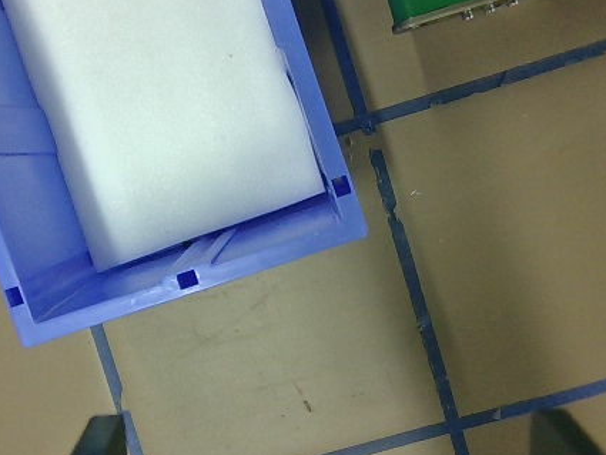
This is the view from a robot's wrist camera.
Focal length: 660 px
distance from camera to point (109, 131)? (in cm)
about 44.5 centimetres

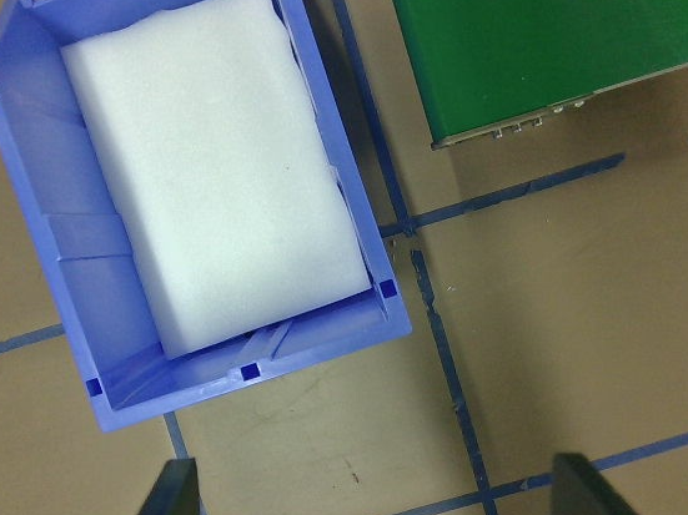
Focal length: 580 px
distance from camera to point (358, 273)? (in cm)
about 44.3 centimetres

